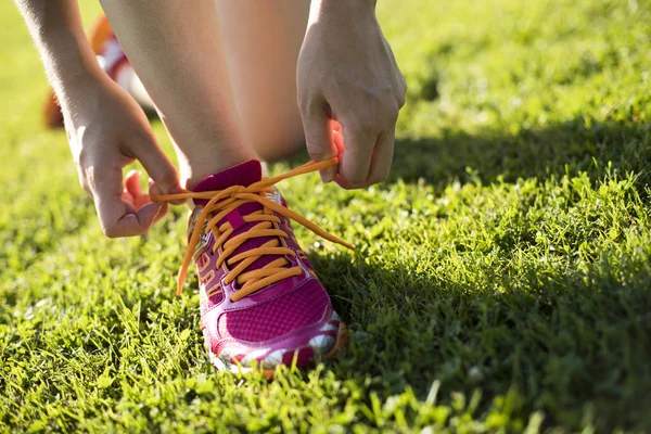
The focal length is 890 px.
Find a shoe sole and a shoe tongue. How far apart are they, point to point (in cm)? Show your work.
Shoe sole: at (271, 370), depth ≈ 63.8 cm
Shoe tongue: at (245, 180), depth ≈ 73.5 cm
Offset across the image ≈ 14.3 cm
Depth offset = 73.5 - 63.8 = 9.7 cm
Straight-line distance = √(offset across the image² + depth offset²) = √(14.3² + 9.7²) = 17.3 cm
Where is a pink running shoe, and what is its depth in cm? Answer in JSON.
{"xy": [256, 273], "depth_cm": 69.0}
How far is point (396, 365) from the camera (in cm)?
61.6
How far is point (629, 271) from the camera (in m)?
0.618
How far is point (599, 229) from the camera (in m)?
0.695
